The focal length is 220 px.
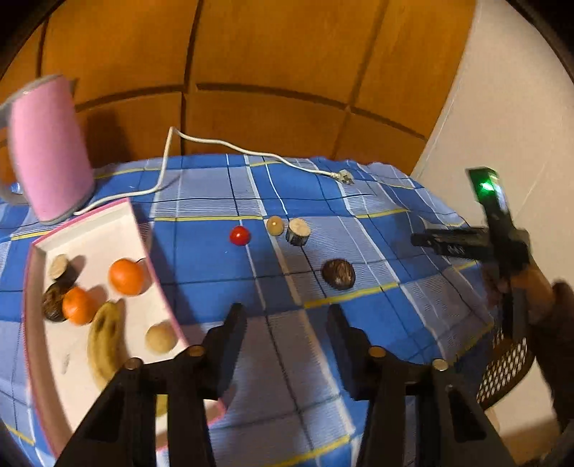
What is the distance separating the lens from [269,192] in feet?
1.269

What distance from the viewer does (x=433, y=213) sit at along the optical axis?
536 millimetres

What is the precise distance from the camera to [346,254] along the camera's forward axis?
328mm

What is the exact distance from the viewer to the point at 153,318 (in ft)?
0.611

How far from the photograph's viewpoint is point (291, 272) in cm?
27.9

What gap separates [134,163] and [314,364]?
481 mm

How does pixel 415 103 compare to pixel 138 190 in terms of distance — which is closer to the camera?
pixel 138 190

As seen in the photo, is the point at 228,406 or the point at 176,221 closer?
the point at 228,406

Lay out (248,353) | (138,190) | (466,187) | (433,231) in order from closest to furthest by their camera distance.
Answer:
1. (248,353)
2. (433,231)
3. (138,190)
4. (466,187)

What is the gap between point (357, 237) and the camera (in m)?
0.362

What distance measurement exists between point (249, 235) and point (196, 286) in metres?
0.098

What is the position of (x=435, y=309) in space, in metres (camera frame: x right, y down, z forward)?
(0.237, 0.093, 0.282)

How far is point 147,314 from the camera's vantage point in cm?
18.7

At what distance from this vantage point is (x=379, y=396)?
0.052 m

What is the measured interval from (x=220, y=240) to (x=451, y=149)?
0.788m

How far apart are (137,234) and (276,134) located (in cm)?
39.4

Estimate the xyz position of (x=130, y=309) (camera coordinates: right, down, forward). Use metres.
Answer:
(-0.162, 0.061, 0.184)

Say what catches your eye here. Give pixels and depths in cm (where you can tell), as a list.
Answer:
- dark round fruit (338,274): 26.7 cm
- pink kettle (47,151)
- mesh chair (502,370)
- banana (104,341)
- tan round fruit (161,337): 15.9 cm
- small tan fruit (275,225): 30.6 cm
